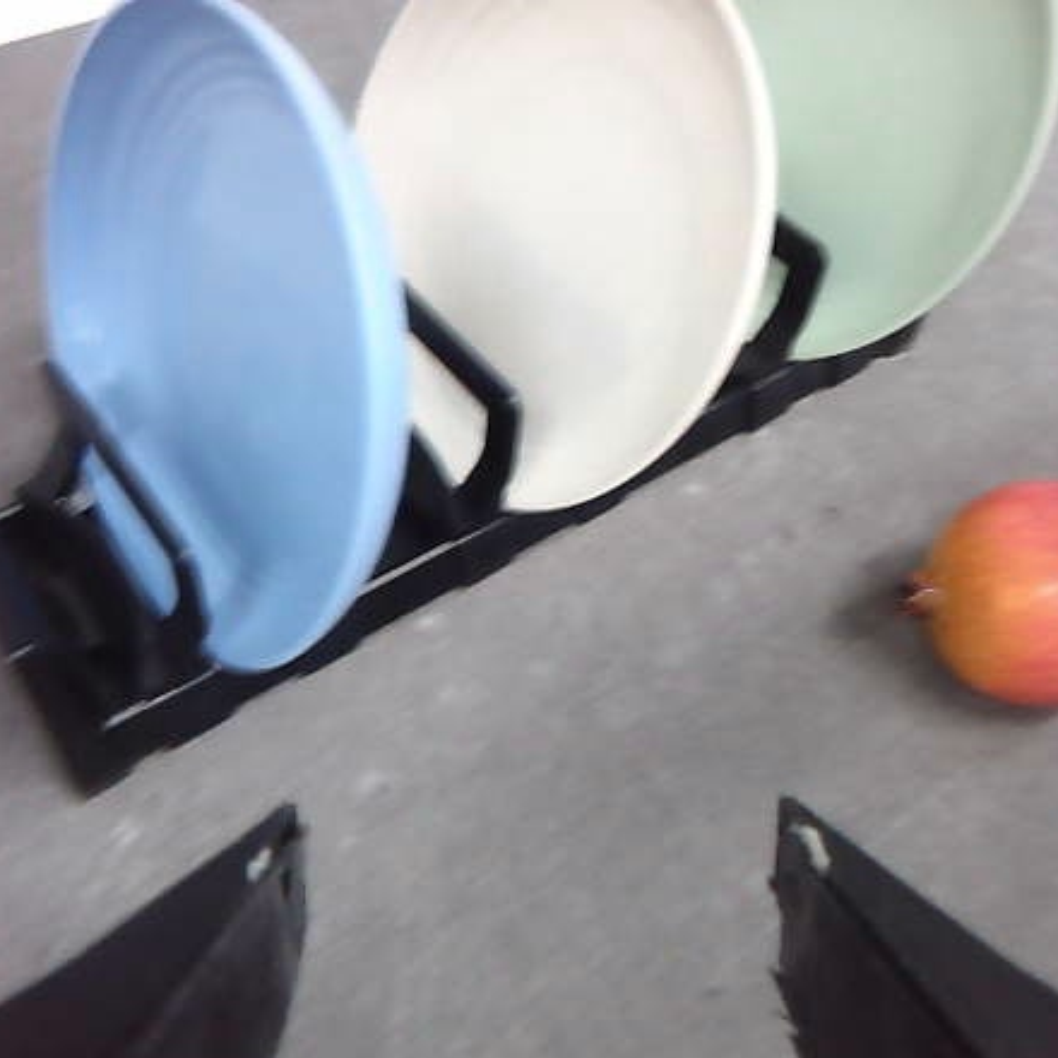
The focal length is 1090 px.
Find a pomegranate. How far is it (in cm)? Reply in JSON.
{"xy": [1047, 590], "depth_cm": 35.5}
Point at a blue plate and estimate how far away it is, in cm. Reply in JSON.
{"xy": [224, 289], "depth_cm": 36.2}
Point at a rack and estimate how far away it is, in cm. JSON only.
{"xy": [121, 684], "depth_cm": 36.0}
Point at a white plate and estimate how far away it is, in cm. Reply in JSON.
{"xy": [571, 155], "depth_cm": 40.7}
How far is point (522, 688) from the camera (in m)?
0.397
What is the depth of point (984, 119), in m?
0.429
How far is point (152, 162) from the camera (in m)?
0.371
